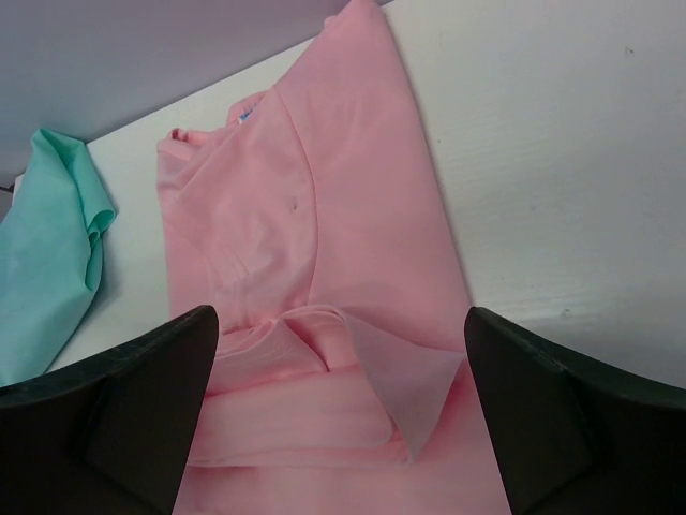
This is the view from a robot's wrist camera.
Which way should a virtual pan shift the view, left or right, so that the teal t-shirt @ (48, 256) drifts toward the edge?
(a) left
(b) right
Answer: b
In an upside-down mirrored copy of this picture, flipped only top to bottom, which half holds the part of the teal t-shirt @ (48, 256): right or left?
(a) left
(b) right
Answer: a
